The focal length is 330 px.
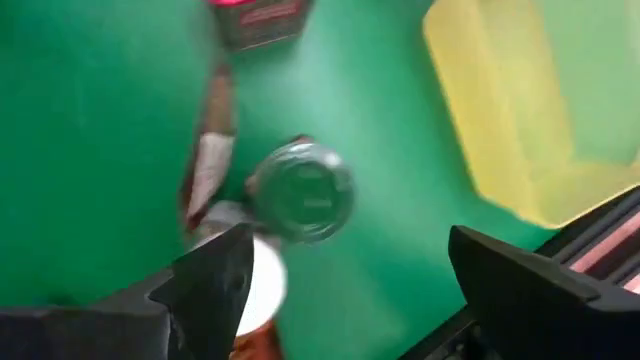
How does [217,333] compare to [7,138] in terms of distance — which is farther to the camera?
[7,138]

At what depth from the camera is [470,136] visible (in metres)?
0.27

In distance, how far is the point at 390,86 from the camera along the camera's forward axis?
261 mm

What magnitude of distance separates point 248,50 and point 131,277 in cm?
18.6

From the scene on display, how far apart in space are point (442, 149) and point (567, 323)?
22.8 cm

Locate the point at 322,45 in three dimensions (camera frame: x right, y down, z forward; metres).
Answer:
(0.000, -0.104, 0.247)

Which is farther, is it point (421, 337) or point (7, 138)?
point (421, 337)

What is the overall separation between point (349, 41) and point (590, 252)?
0.928 ft

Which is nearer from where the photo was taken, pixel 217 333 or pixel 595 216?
pixel 217 333

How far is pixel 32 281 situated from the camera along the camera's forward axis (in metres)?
0.22

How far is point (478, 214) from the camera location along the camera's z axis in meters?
0.29

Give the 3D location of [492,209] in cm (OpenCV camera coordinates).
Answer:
(15.2, 2.5, 29.1)

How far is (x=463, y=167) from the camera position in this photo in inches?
11.09

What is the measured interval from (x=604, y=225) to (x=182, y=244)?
366mm

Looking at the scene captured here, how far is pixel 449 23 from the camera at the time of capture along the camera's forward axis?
0.23 meters

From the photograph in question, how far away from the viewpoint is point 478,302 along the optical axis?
8.9cm

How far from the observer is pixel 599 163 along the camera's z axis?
29.6cm
